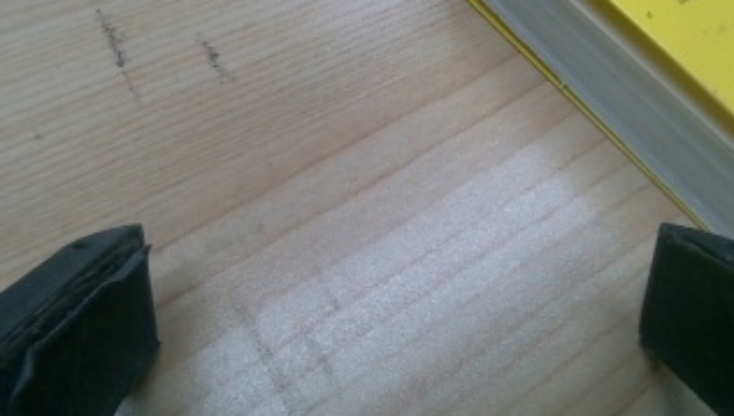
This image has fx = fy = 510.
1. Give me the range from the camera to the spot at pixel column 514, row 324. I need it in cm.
around 9.9 centimetres
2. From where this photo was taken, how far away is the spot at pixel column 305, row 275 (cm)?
around 10.2 centimetres
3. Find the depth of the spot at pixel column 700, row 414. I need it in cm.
around 9.3 centimetres
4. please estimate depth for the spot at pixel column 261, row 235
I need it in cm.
around 10.6 centimetres
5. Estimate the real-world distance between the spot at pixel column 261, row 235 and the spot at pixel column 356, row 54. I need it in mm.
around 54 millimetres
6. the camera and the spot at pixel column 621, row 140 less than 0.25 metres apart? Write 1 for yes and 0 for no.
1
